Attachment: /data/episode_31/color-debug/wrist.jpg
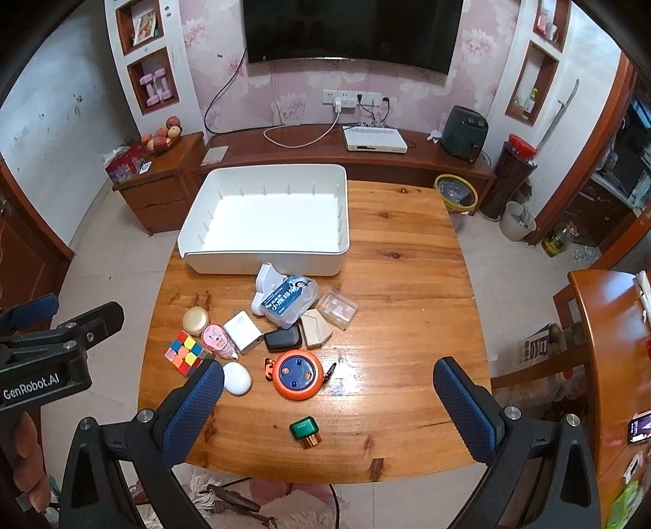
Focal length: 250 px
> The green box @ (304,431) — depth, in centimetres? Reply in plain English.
The green box @ (304,431) is at a depth of 30.6 cm.
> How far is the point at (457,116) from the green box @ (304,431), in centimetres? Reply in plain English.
A straight line from the point at (457,116) to the green box @ (304,431) would be 151.9 cm long.
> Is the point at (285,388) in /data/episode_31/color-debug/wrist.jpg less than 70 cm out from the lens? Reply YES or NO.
YES
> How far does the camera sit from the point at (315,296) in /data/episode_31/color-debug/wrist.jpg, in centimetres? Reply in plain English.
The point at (315,296) in /data/episode_31/color-debug/wrist.jpg appears at a camera distance of 40.9 cm.
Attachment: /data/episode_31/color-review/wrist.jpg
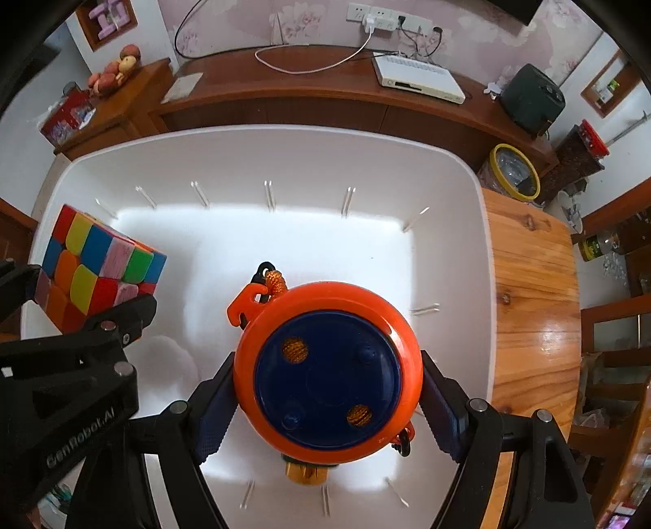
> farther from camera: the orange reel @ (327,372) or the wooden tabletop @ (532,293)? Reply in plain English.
Between the wooden tabletop @ (532,293) and the orange reel @ (327,372), the one that lies farther from the camera is the wooden tabletop.
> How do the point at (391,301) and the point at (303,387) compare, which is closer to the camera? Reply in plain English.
Of the point at (391,301) and the point at (303,387), the one in front from the camera's view is the point at (303,387).
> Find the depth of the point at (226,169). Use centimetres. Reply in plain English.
The point at (226,169) sits 14.5 cm from the camera.
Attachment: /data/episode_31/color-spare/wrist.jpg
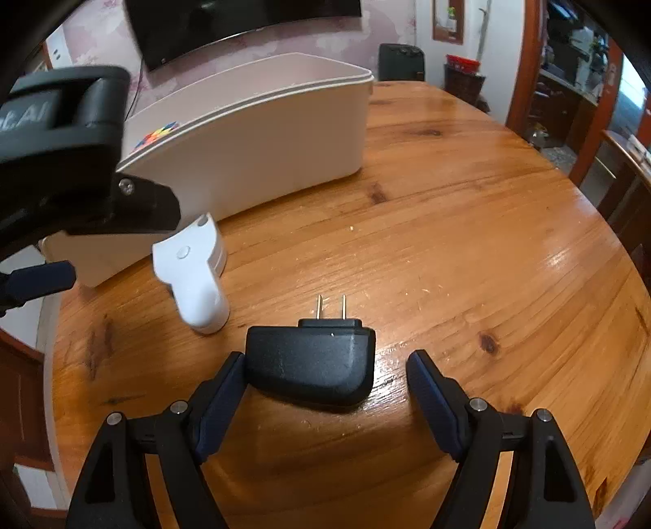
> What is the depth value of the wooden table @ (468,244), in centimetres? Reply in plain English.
The camera sees the wooden table @ (468,244) at a depth of 15.1 cm.
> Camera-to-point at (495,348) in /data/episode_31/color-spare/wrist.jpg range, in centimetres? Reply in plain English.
By my estimate, the point at (495,348) in /data/episode_31/color-spare/wrist.jpg is 11.6 cm from the camera.
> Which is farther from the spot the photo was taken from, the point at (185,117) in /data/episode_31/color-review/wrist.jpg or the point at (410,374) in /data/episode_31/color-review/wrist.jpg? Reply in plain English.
Ranking the point at (185,117) in /data/episode_31/color-review/wrist.jpg and the point at (410,374) in /data/episode_31/color-review/wrist.jpg by depth, the farther comes out as the point at (185,117) in /data/episode_31/color-review/wrist.jpg.
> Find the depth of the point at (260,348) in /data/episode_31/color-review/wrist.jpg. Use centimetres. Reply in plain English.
The camera is separated from the point at (260,348) in /data/episode_31/color-review/wrist.jpg by 8.9 cm.
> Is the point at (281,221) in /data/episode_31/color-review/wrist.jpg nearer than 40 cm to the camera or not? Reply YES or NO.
YES
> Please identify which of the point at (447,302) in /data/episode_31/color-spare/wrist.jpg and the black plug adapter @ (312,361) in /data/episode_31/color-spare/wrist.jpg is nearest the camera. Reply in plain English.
The nearer to the camera, of the point at (447,302) in /data/episode_31/color-spare/wrist.jpg and the black plug adapter @ (312,361) in /data/episode_31/color-spare/wrist.jpg, is the black plug adapter @ (312,361) in /data/episode_31/color-spare/wrist.jpg.
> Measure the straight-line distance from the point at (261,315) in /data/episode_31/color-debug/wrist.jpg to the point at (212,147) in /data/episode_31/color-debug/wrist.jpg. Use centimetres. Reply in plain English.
The Euclidean distance from the point at (261,315) in /data/episode_31/color-debug/wrist.jpg to the point at (212,147) in /data/episode_31/color-debug/wrist.jpg measures 128.7 cm.
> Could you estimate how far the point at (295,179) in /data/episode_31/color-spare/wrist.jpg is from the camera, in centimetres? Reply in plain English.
The camera is separated from the point at (295,179) in /data/episode_31/color-spare/wrist.jpg by 17.2 cm.
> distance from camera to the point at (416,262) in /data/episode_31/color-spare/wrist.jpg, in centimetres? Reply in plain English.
The camera is separated from the point at (416,262) in /data/episode_31/color-spare/wrist.jpg by 14.8 cm.
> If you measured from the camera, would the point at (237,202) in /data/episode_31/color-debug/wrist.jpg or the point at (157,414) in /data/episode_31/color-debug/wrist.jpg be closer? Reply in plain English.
Between the point at (237,202) in /data/episode_31/color-debug/wrist.jpg and the point at (157,414) in /data/episode_31/color-debug/wrist.jpg, the one that comes first in depth is the point at (157,414) in /data/episode_31/color-debug/wrist.jpg.
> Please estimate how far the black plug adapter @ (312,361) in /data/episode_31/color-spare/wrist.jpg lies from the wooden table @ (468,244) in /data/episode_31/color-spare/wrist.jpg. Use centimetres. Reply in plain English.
Measured in 3D, the distance from the black plug adapter @ (312,361) in /data/episode_31/color-spare/wrist.jpg to the wooden table @ (468,244) in /data/episode_31/color-spare/wrist.jpg is 12.8 cm.
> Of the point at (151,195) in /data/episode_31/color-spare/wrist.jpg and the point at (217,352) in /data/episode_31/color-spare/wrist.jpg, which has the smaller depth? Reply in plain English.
The point at (151,195) in /data/episode_31/color-spare/wrist.jpg and the point at (217,352) in /data/episode_31/color-spare/wrist.jpg differ in depth, and the closer of them is the point at (151,195) in /data/episode_31/color-spare/wrist.jpg.
